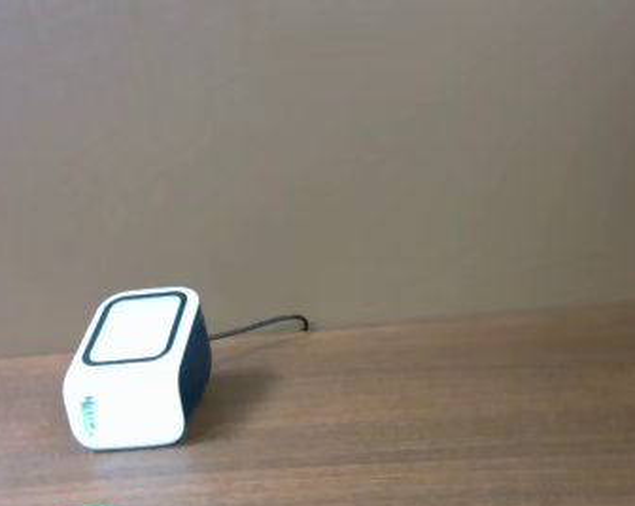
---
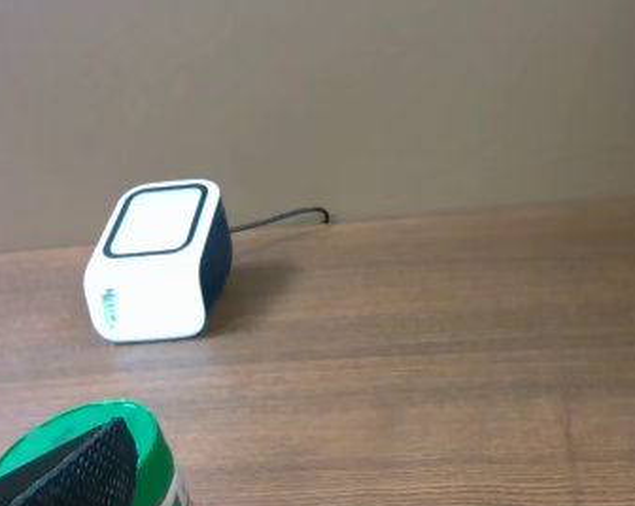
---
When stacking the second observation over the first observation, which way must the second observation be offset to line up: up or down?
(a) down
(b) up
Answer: (a)
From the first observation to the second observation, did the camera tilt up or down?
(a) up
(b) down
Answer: (b)
